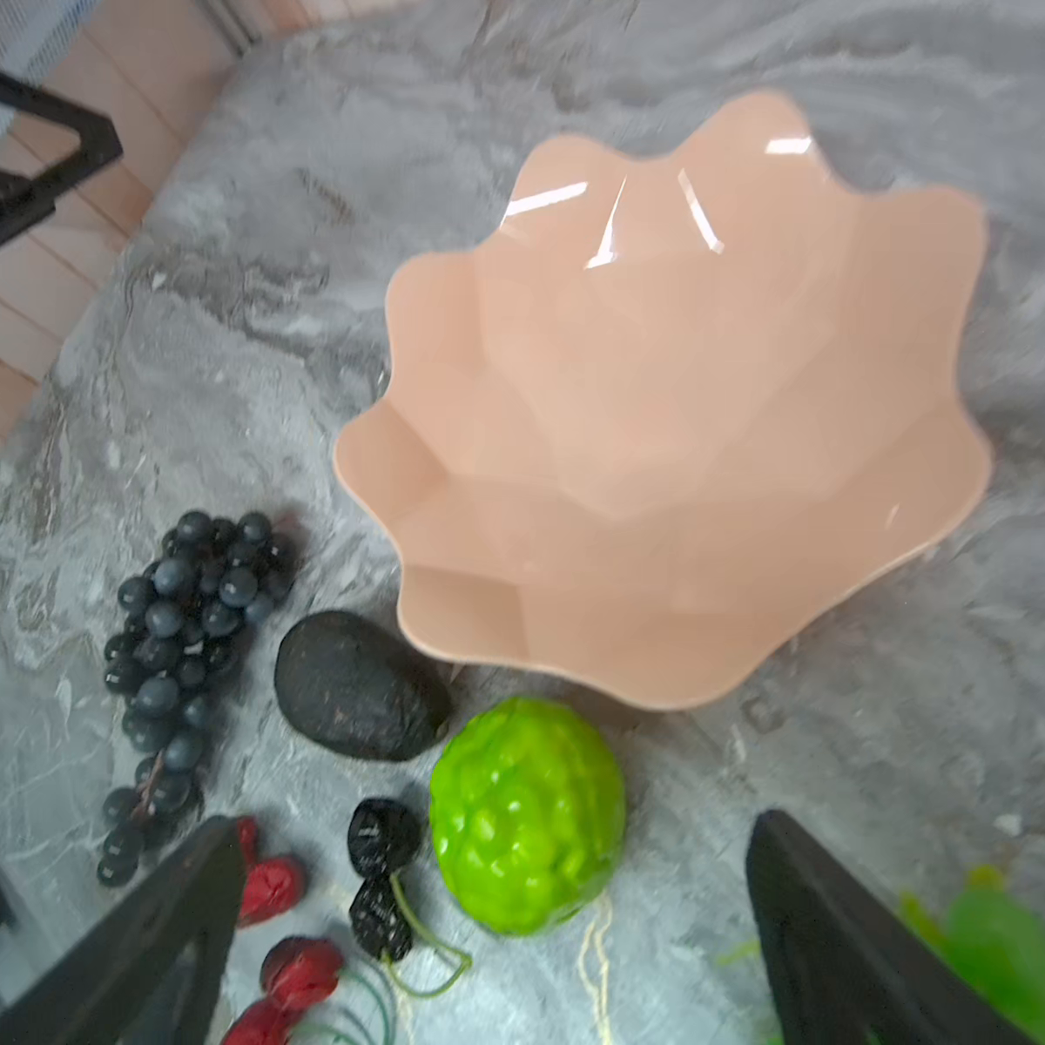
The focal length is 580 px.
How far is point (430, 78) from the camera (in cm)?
48.5
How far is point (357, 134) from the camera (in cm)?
50.0
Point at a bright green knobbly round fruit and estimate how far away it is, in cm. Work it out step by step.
Pixel: (526, 778)
Opposite edges: (439, 864), (618, 764)
Span in the image = √((618 − 439)² + (864 − 764)²) = 205 px
Physical span ≈ 6.7 cm
Distance = focal length × physical span ÷ span in the image = 580 × 6.7 ÷ 205 = 19.0 cm
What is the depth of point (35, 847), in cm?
35.4
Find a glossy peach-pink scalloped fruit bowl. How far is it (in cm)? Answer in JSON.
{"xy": [665, 437], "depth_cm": 27.7}
